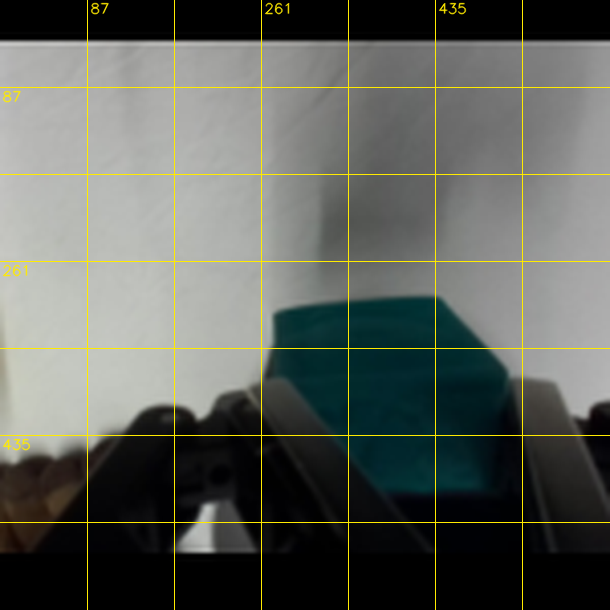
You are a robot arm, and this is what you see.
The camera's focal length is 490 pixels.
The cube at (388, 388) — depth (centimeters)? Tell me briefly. Around 12.1 cm.
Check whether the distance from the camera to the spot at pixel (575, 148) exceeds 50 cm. No
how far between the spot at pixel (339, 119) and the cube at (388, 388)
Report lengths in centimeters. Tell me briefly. Close to 18.3 cm.
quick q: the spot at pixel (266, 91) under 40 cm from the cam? Yes
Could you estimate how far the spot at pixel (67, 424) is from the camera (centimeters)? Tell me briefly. The spot at pixel (67, 424) sits about 30.4 cm away.
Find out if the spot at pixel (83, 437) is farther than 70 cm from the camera No
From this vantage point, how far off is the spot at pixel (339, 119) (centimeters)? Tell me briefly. Close to 26.1 cm.
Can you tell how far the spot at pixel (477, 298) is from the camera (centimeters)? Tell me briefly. The depth is 27.8 cm.
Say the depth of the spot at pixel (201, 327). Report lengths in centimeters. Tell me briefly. Around 28.7 cm.
